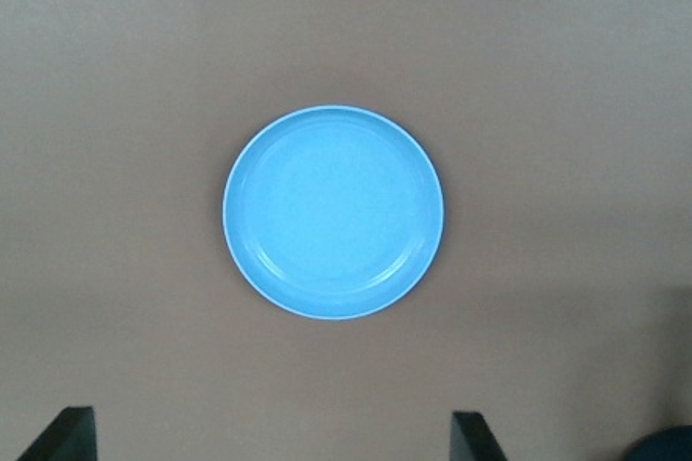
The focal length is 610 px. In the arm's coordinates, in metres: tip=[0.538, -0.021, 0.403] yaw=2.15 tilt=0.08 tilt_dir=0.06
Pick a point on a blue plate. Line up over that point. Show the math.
Blue plate: at (334, 197)
Spot straight below the gripper: (320, 189)
Gap right in the image ~ 0.012 m
Gap up in the image ~ -0.007 m
Image right, in the arm's axes = (cos(yaw), sin(yaw)) = (cos(2.15), sin(2.15)) = (-0.547, 0.837)
Image up, in the arm's axes = (-sin(yaw), cos(yaw)) = (-0.837, -0.547)
Move = gap right * image right + gap up * image up = 0.012 * (-0.547, 0.837) + (-0.007) * (-0.837, -0.547) = (-0.001, 0.014) m
New position = tip + move = (0.538, -0.021) + (-0.001, 0.014) = (0.537, -0.007) m
Length of the move = sqrt((-0.001)**2 + 0.014**2) = 0.014 m
Lined up before the move (within 0.02 m)? 0.014 < 0.02, so yes
